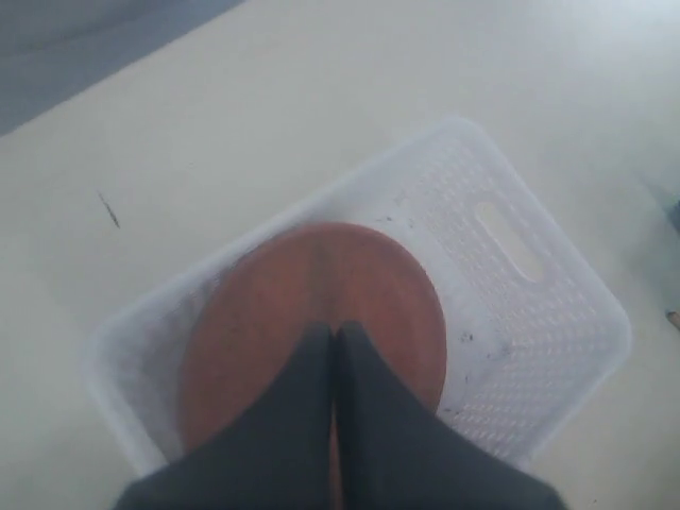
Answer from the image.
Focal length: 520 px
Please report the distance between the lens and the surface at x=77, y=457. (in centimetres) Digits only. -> 26.7
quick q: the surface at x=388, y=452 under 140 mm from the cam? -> yes
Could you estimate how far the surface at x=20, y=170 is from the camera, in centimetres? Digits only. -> 29.9
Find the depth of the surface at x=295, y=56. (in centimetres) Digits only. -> 36.7
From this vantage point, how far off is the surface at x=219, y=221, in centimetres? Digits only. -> 31.7
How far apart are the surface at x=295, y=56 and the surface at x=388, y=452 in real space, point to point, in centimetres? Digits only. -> 33.8
